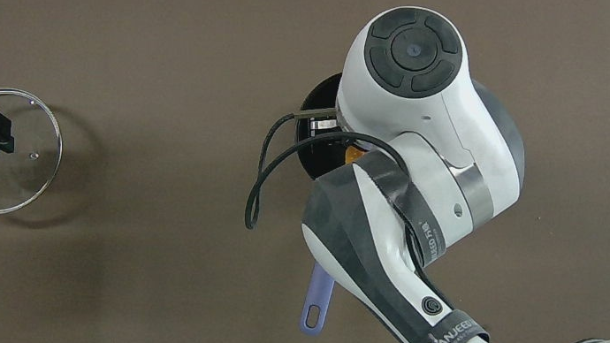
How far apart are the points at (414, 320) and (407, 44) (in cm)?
18.7
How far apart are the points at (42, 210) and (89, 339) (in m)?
0.192
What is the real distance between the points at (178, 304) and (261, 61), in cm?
36.3
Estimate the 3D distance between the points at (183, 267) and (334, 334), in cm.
23.0
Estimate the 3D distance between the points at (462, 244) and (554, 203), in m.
0.142
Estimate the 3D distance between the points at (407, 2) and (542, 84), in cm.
22.9
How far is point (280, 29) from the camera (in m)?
0.881
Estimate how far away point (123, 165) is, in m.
0.852
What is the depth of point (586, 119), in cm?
86.9
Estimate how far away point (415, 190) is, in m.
0.434
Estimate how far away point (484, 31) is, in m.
0.879
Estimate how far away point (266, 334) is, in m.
0.837
